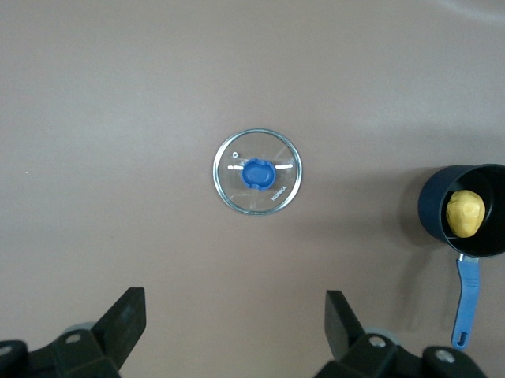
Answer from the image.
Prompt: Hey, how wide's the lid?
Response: 6.8 inches.

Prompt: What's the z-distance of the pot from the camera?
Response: 22.5 inches.

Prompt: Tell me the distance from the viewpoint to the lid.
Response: 21.3 inches.

